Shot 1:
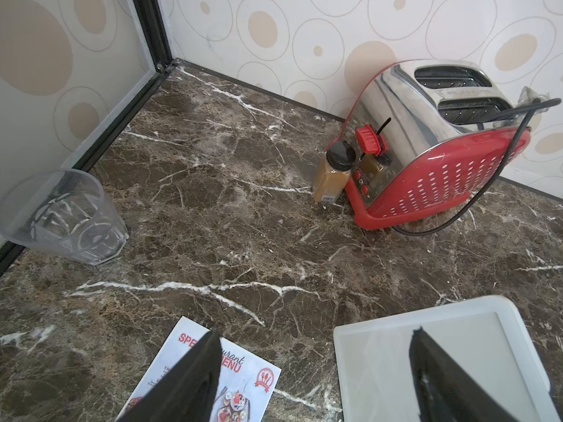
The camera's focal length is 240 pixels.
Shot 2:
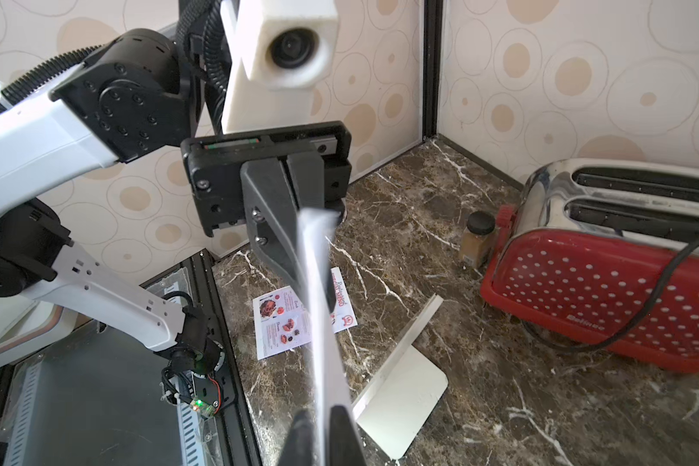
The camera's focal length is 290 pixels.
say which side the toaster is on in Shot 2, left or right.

Right.

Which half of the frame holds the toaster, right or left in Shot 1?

Right.

